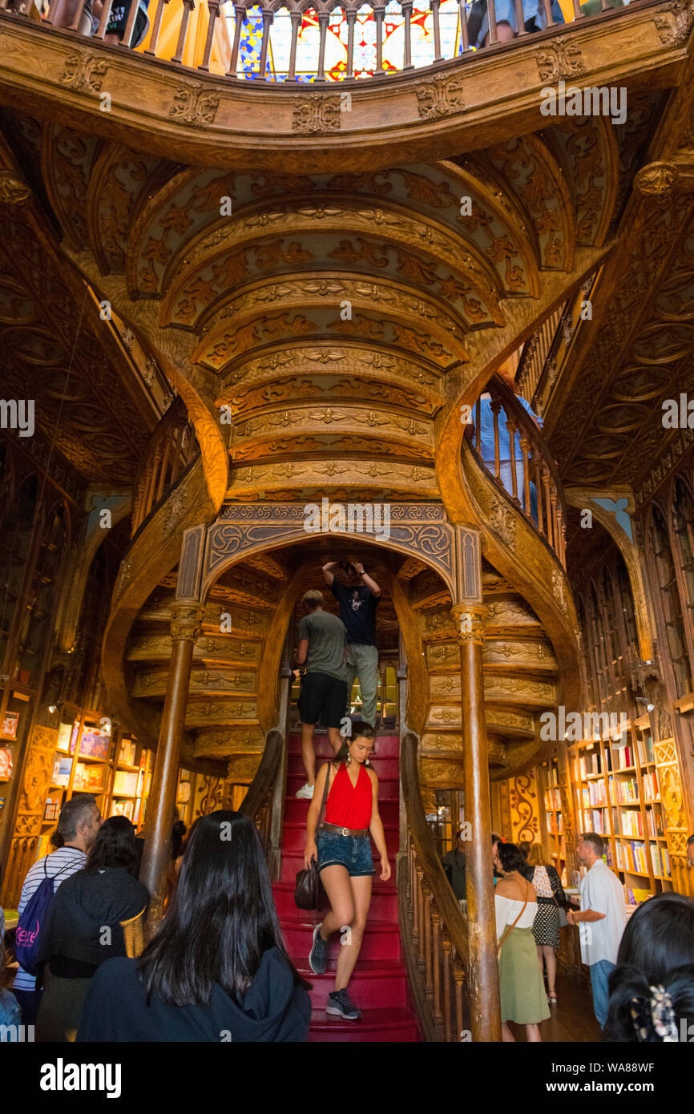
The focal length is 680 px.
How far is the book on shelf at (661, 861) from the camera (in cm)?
610.5
